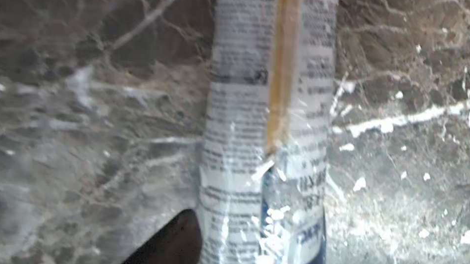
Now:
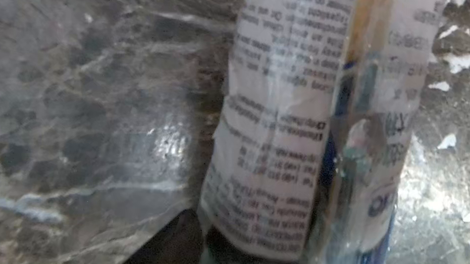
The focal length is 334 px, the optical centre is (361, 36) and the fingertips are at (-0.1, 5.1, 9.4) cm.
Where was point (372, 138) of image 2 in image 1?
[291, 195]
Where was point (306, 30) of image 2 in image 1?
[241, 141]
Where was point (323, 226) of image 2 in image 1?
[268, 256]
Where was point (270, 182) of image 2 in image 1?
[231, 235]
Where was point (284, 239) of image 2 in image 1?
out of view
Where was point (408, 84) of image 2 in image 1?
[311, 157]
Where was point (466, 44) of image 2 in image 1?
[360, 116]
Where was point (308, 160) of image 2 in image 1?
[253, 217]
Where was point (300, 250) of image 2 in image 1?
out of view
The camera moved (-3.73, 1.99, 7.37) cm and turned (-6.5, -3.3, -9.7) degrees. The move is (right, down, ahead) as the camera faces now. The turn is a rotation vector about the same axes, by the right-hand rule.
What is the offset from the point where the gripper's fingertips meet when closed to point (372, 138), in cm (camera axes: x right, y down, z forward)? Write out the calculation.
Match in image 1: (291, 195)
Lens distortion: small
With the camera's turn undone = (291, 195) rotated by (6.5, 3.3, 9.7) degrees = (292, 138)
Shift in x = 292 - 372 = -80 px
Pixels from centre = 292 - 361 = -69 px
Depth = (focal length * move right - pixels from centre * move ahead) / shift = (334 * (-3.73) - (-69) * 7.37) / (-80) = (-1245.82 - (-508.53)) / (-80) = -737.29 / (-80) = 9.2 cm
Right of the camera = (x - centre x) * depth / focal length = (372 - 361) * 9.2 / 334 = 0.3 cm
Down from the camera = (y - centre y) * depth / focal length = (138 - 36) * 9.2 / 334 = 2.8 cm
From the fingertips = (right, down, depth) - fingertips = (0.3, 2.8, 9.2) - (-0.1, 5.1, 9.4) = (0.4, -2.3, -0.2) cm
Would closing now pinch that exact spot? no
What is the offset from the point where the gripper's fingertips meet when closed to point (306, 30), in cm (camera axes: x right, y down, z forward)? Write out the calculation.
Match in image 1: (241, 141)
Lens distortion: small
With the camera's turn undone = (241, 141) rotated by (6.5, 3.3, 9.7) degrees = (253, 80)
Shift in x = 253 - 306 = -53 px
Pixels from centre = 253 - 361 = -108 px
Depth = (focal length * move right - pixels from centre * move ahead) / shift = (334 * (-3.73) - (-108) * 7.37) / (-53) = (-1245.82 - (-795.96)) / (-53) = -449.86 / (-53) = 8.5 cm
Right of the camera = (x - centre x) * depth / focal length = (306 - 361) * 8.5 / 334 = -1.4 cm
Down from the camera = (y - centre y) * depth / focal length = (30 - 36) * 8.5 / 334 = -0.2 cm
From the fingertips = (right, down, depth) - fingertips = (-1.4, -0.2, 8.5) - (-0.1, 5.1, 9.4) = (-1.3, -5.3, -0.9) cm
Would closing now pinch that exact spot? no
